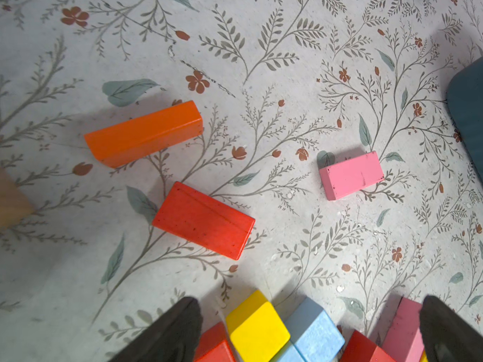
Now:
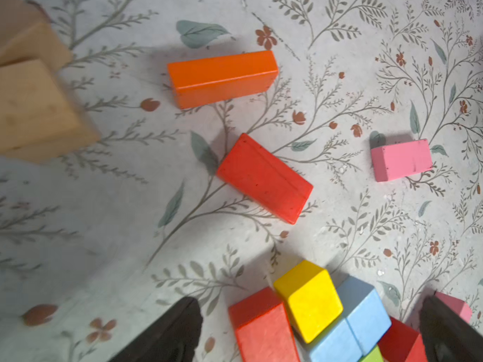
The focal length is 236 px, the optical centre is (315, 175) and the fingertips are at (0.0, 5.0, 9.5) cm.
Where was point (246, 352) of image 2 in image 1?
out of view
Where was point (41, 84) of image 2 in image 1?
out of view
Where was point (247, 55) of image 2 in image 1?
[167, 110]
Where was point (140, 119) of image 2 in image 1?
[73, 184]
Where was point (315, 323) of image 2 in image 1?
[261, 355]
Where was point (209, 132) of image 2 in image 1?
[146, 183]
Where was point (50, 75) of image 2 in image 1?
out of view
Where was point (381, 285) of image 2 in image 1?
[342, 301]
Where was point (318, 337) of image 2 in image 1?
out of view
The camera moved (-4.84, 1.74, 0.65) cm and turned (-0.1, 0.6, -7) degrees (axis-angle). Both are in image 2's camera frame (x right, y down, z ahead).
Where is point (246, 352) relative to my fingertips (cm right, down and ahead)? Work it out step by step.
Same point in image 1: out of view, so can't triangulate
Estimated depth ≈ 12.4 cm
Right of the camera ≈ -3.6 cm
Down from the camera ≈ 8.8 cm
From the fingertips = (right, down, depth) − fingertips = (-3.6, 8.8, 12.4) − (0.0, 5.0, 9.5) = (-3.6, 3.8, 2.9) cm
Between the fingers? no
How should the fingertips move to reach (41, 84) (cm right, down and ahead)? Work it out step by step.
Same point in image 1: out of view, so can't triangulate
Estimated depth ≈ 10.1 cm
Right of the camera ≈ -11.8 cm
Down from the camera ≈ -3.7 cm
From the fingertips = (right, down, depth) − fingertips = (-11.8, -3.7, 10.1) − (0.0, 5.0, 9.5) = (-11.8, -8.7, 0.6) cm
Between the fingers? no
